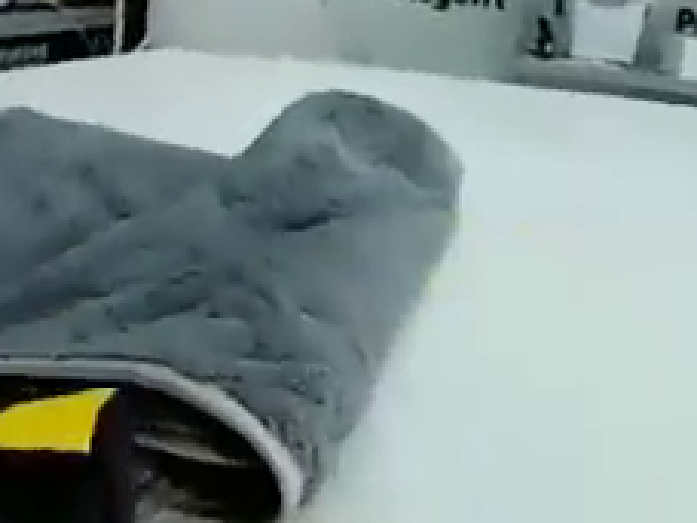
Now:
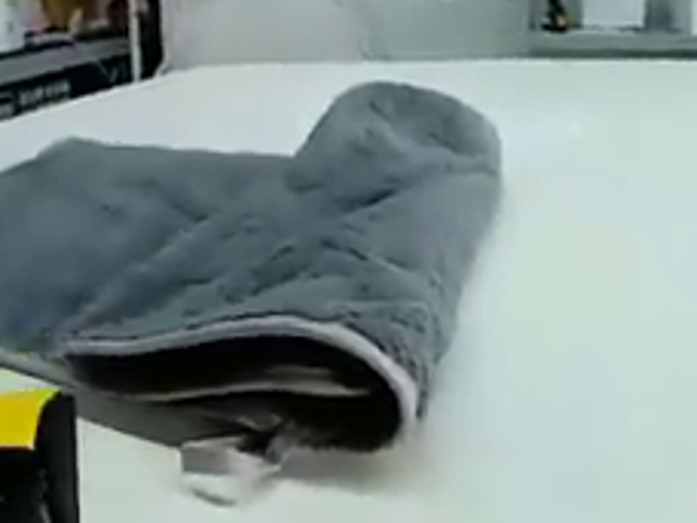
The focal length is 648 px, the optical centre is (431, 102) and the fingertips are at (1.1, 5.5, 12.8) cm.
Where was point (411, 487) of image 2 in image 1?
out of view
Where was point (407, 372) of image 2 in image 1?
[291, 454]
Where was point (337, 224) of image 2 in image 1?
[258, 253]
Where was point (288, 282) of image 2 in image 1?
[185, 315]
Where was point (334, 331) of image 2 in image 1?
[210, 396]
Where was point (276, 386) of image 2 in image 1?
[146, 441]
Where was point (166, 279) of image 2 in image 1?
[63, 287]
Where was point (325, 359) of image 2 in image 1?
[200, 422]
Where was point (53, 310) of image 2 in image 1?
out of view
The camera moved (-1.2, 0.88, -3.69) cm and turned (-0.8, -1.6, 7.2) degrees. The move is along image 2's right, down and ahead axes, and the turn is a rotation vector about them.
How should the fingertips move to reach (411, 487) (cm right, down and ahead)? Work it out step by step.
Same point in image 1: out of view, so can't triangulate
Depth by eye ~ 17.1 cm
Right of the camera ~ -0.6 cm
Down from the camera ~ 11.7 cm
From the fingertips = (right, down, depth) - fingertips = (-0.6, 11.7, 17.1) - (1.1, 5.5, 12.8) = (-1.7, 6.2, 4.3) cm
Between the fingers? no
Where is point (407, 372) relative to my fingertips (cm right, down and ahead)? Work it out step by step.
Same point in image 1: (291, 454)
Lens distortion: too large to triangulate
Depth by eye ~ 17.9 cm
Right of the camera ~ -0.7 cm
Down from the camera ~ 8.0 cm
From the fingertips = (right, down, depth) - fingertips = (-0.7, 8.0, 17.9) - (1.1, 5.5, 12.8) = (-1.8, 2.5, 5.1) cm
Between the fingers? no
